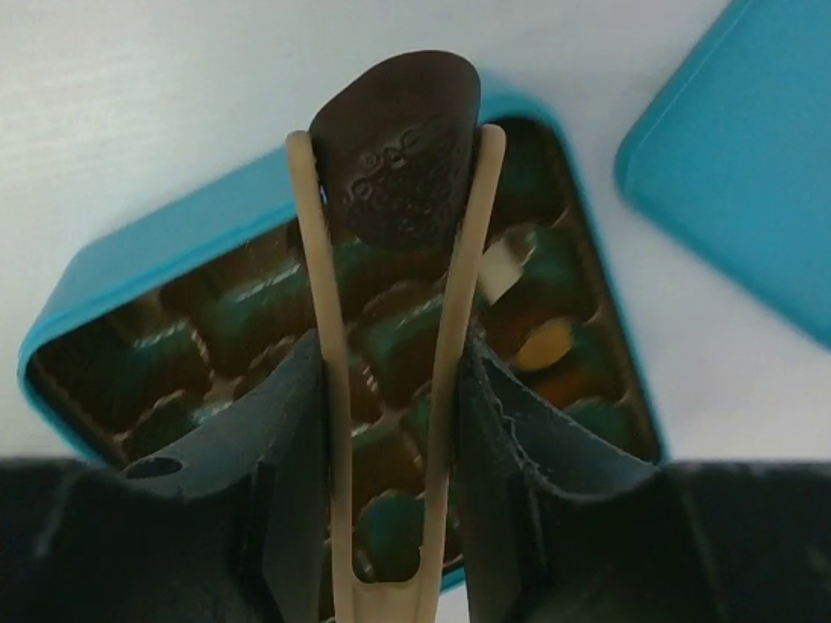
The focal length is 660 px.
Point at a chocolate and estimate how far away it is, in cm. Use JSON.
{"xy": [391, 129], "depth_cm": 10.5}
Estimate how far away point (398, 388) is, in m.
0.24
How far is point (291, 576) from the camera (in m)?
0.07
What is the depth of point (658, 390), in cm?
32.5
